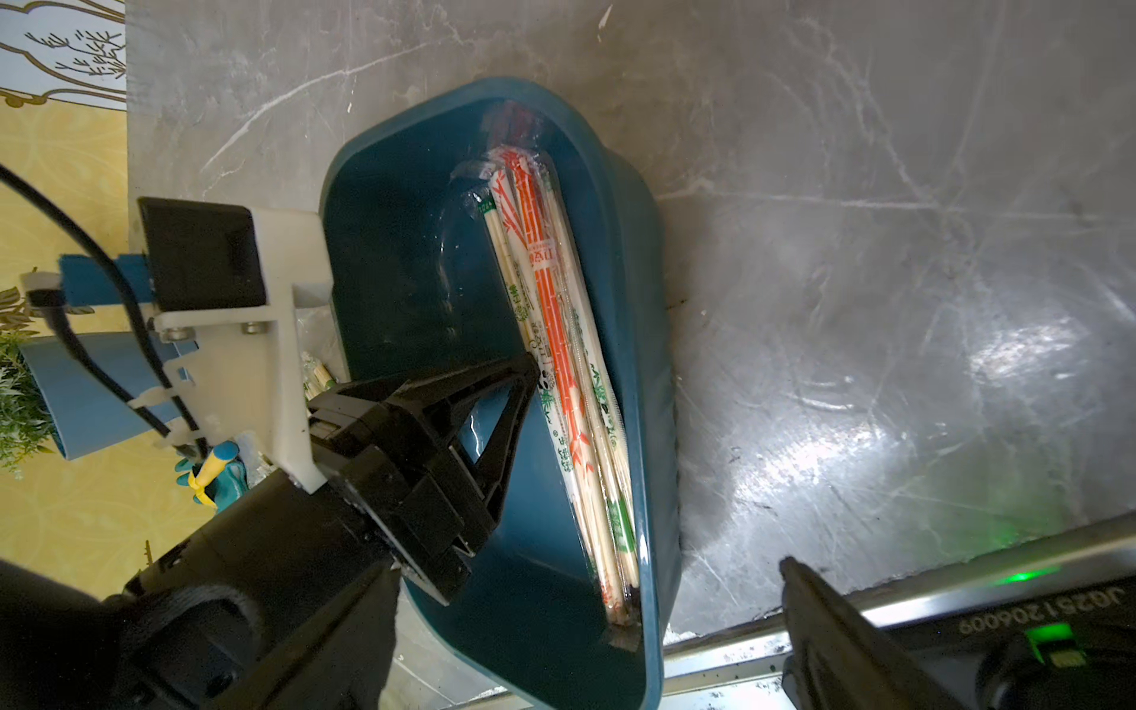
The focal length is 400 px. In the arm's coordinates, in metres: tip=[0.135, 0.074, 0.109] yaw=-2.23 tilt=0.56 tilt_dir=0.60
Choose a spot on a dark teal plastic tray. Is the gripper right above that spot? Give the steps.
Dark teal plastic tray: pixel (423, 314)
Going straight down, the gripper lands at: (698, 412)
Error right in the image ≈ -0.149 m
Error up in the image ≈ 0.032 m
Image right, in the arm's axes = (cos(yaw), sin(yaw)) = (cos(-2.23), sin(-2.23)) = (-0.612, -0.790)
Image up, in the arm's axes = (-sin(yaw), cos(yaw)) = (0.790, -0.612)
Move = error right · image right + error up · image up = -0.149 · (-0.612, -0.790) + 0.032 · (0.790, -0.612) = (0.116, 0.098) m
New position = tip + move = (0.135, 0.074) + (0.116, 0.098) = (0.251, 0.172) m
Length of the move = √(0.116² + 0.098²) = 0.152 m
Lined up (within 0.02 m)? 0.152 ≥ 0.02, so no
